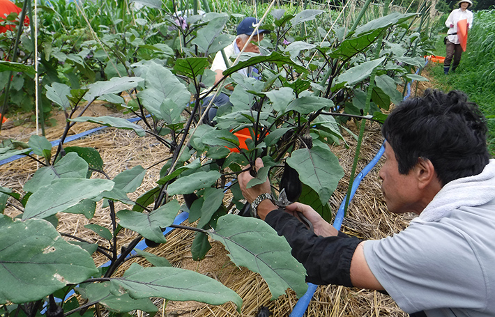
In the actual world, the spot at pixel x=421, y=136 is how far from the navy blue cap at x=249, y=26?
6.8 feet
I need to know which of the navy blue cap at x=249, y=26 and the spot at pixel x=480, y=195 is farther from the camera.
the navy blue cap at x=249, y=26
What's the camera depth reading for the spot at pixel x=421, y=136?
5.5 feet
What distance separates the spot at pixel x=318, y=178 from the camera?
5.0 feet
